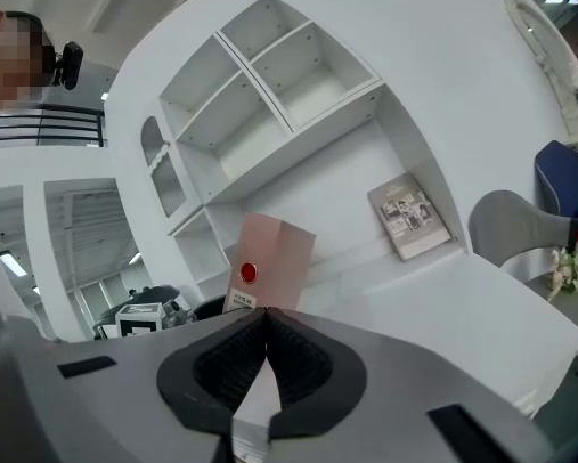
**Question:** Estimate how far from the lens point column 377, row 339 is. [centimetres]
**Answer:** 7.1 centimetres

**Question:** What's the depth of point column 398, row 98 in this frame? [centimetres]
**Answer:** 33.8 centimetres

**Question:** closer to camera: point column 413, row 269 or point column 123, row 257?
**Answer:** point column 413, row 269

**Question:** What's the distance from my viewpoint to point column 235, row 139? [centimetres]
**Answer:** 74.7 centimetres

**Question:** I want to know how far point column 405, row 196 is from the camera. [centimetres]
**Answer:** 53.8 centimetres

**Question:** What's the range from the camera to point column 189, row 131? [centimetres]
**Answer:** 57.0 centimetres

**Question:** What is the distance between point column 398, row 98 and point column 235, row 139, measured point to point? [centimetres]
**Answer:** 69.1 centimetres

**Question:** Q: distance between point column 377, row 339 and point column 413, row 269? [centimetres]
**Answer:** 50.2 centimetres

